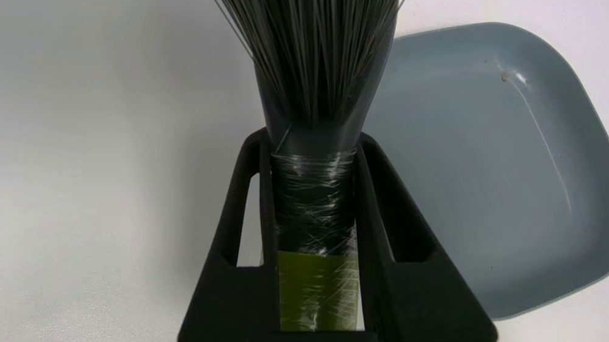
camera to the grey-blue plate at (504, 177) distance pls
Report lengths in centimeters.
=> roughly 21.4 centimetres
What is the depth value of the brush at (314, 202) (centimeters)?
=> roughly 10.4 centimetres
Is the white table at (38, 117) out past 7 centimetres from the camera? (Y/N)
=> Y
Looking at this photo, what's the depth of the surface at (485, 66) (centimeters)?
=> roughly 22.7 centimetres
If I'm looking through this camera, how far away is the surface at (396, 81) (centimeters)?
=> roughly 20.8 centimetres
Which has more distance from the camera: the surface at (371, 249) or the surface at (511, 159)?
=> the surface at (511, 159)
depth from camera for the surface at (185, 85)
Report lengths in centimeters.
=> roughly 18.2 centimetres
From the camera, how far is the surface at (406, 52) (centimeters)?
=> roughly 20.6 centimetres
